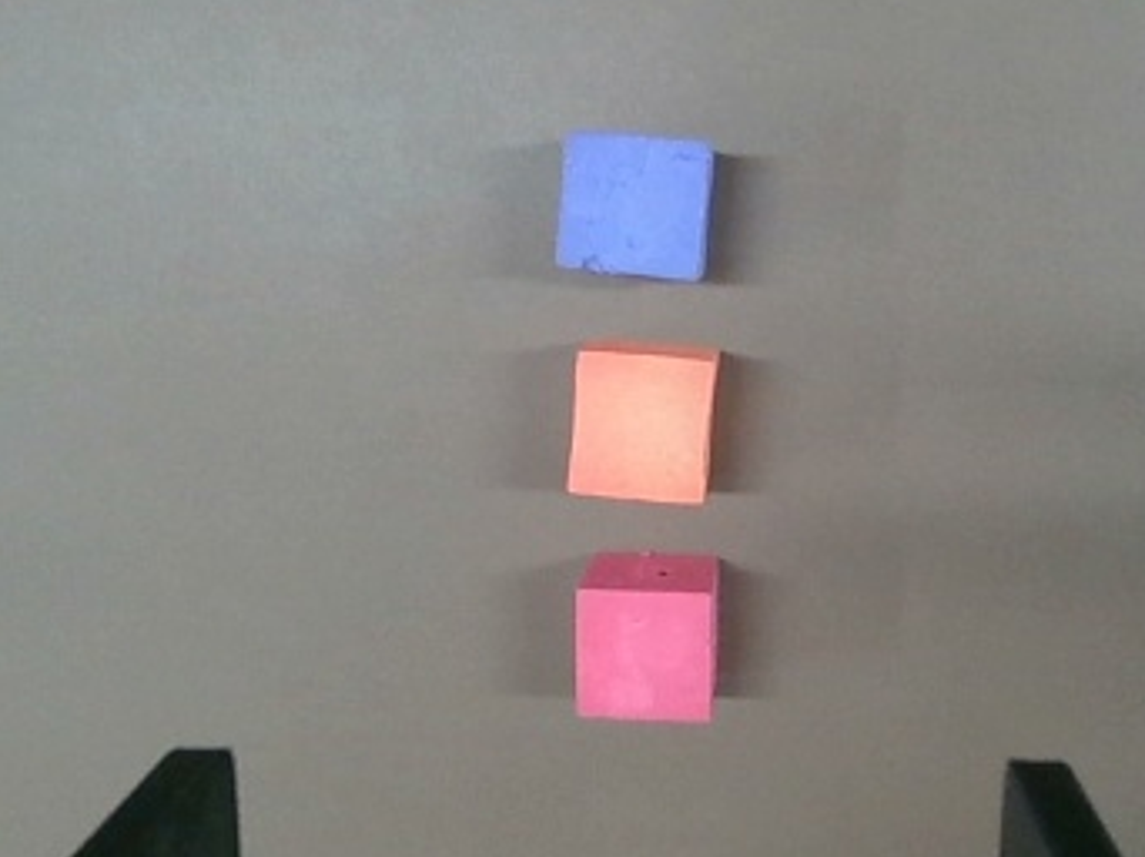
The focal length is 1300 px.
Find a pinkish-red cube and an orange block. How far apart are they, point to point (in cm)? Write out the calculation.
Pinkish-red cube: pixel (651, 641), depth ≈ 57.0 cm
Orange block: pixel (644, 423), depth ≈ 56.4 cm
Offset in the image plane ≈ 9.6 cm
Depth offset = 57.0 - 56.4 = 0.6 cm
Total distance = √(offset in the image plane² + depth offset²) = √(9.6² + 0.6²) = 9.6 cm
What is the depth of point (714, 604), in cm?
57.0
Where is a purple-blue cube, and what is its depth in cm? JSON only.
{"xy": [634, 205], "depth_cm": 55.1}
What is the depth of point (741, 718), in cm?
63.1
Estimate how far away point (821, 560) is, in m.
0.62
